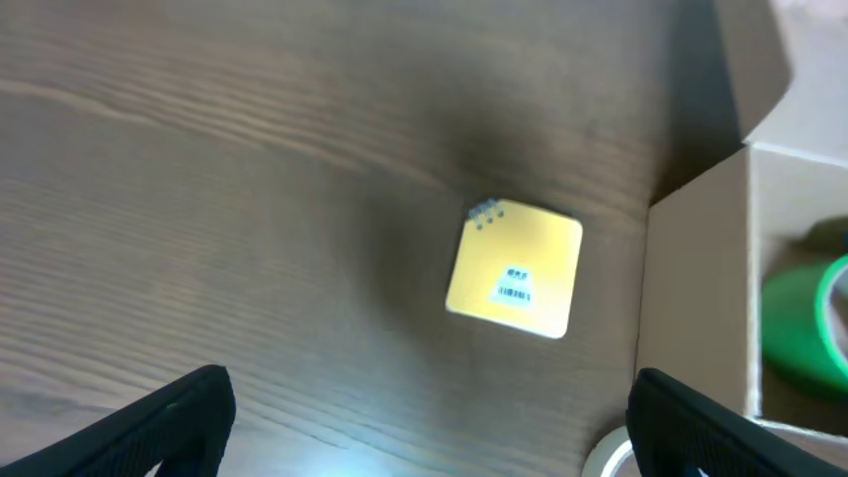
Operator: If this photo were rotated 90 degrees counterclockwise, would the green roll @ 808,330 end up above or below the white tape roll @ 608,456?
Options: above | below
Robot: above
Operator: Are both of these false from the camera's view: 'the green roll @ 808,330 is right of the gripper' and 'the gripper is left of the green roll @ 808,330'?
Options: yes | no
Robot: no
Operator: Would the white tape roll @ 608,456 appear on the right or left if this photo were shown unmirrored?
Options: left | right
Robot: right
